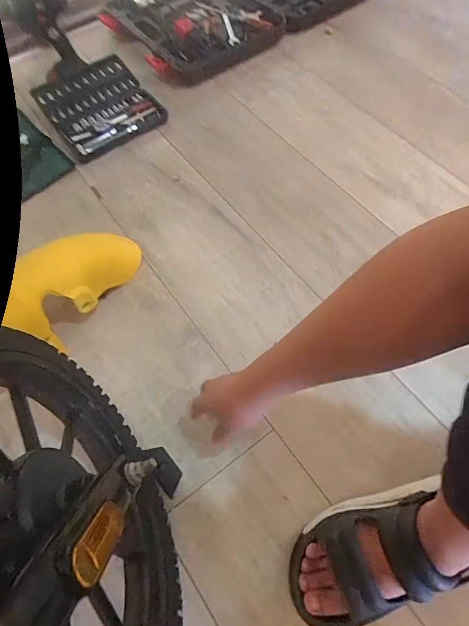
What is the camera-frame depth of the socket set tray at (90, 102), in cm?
87.1
